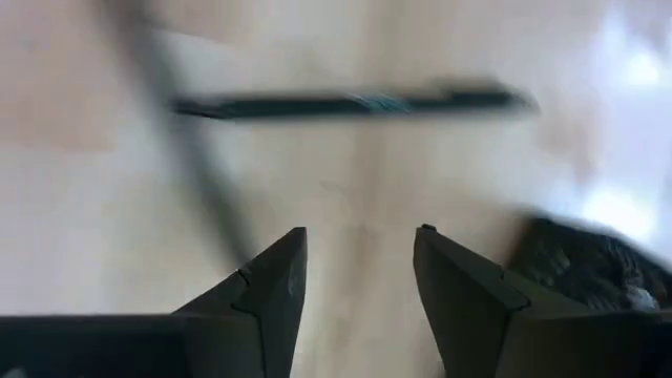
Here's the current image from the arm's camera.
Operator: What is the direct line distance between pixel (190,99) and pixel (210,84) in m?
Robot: Looks like 0.010 m.
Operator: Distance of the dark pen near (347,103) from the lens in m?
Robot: 0.145 m.
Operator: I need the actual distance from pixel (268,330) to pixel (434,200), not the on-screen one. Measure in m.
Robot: Looks like 0.114 m.
